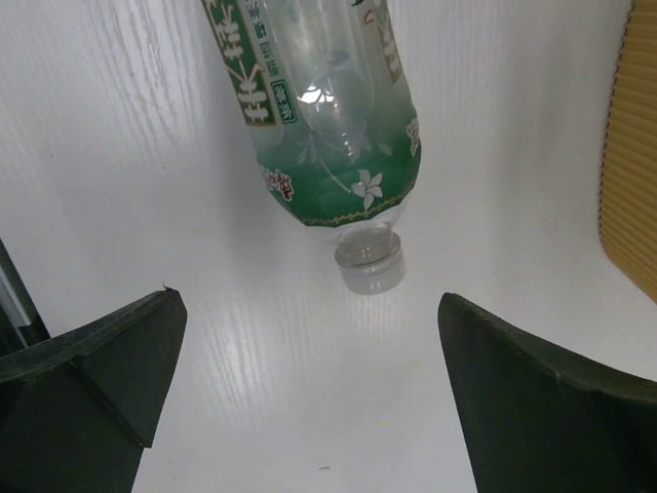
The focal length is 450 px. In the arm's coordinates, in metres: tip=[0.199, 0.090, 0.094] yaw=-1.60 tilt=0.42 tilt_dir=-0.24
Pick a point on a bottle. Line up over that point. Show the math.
Bottle: pixel (309, 53)
Going straight down, the gripper lands at: (299, 202)
Offset right in the picture ≈ 0.003 m
Offset up in the picture ≈ 0.074 m
Picture right, in the arm's axes = (cos(yaw), sin(yaw)) = (cos(-1.60), sin(-1.60)) = (-0.029, -1.000)
Picture up, in the arm's axes = (-sin(yaw), cos(yaw)) = (1.000, -0.029)
Move = offset right × picture right + offset up × picture up = 0.003 × (-0.029, -1.000) + 0.074 × (1.000, -0.029) = (0.074, -0.005) m
Goal = tip + move = (0.199, 0.090) + (0.074, -0.005) = (0.273, 0.085) m
Distance to move = √(0.074² + (-0.005)²) = 0.074 m
Lined up before moving (within 0.02 m)? 0.074 ≥ 0.02, so no
